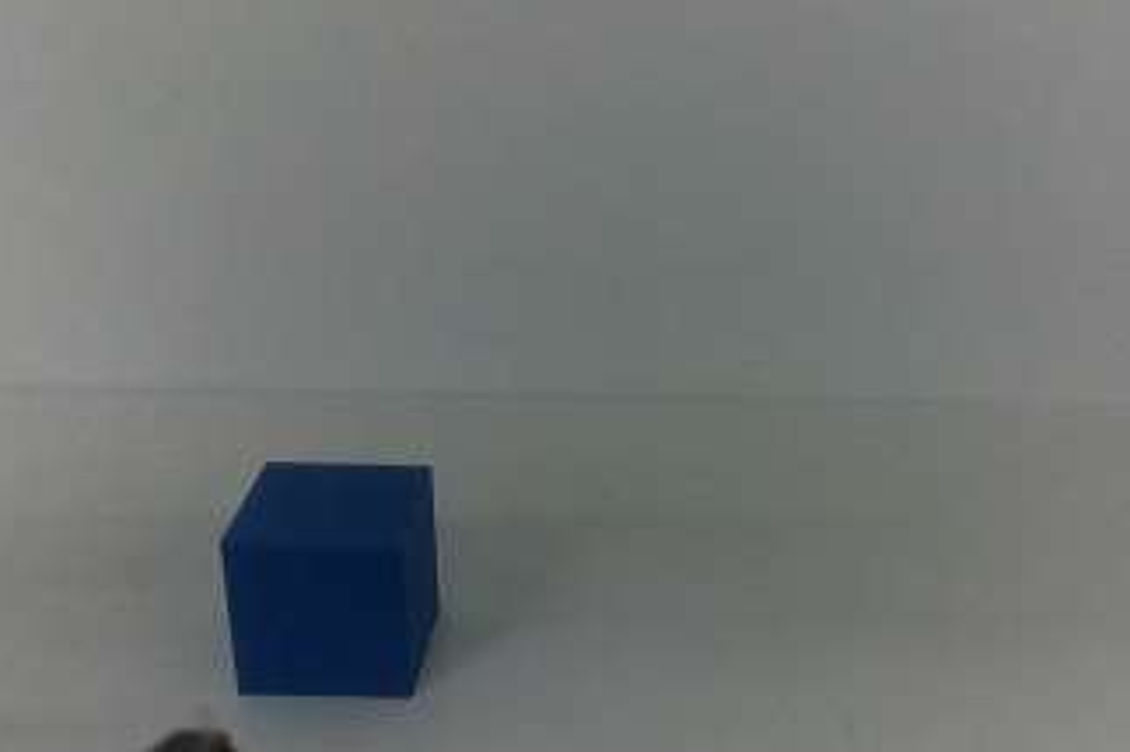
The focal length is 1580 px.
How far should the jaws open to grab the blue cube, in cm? 6.1 cm.
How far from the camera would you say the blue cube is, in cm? 43.8 cm.
